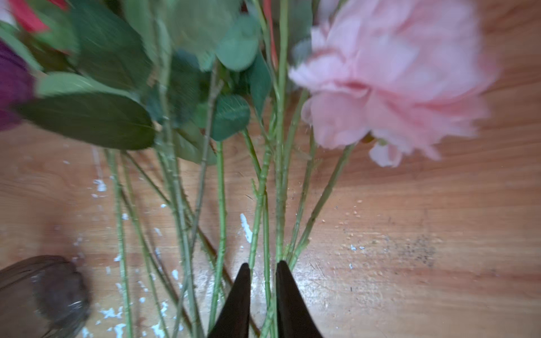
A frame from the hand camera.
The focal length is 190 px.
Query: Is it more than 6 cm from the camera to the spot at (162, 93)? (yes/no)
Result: yes
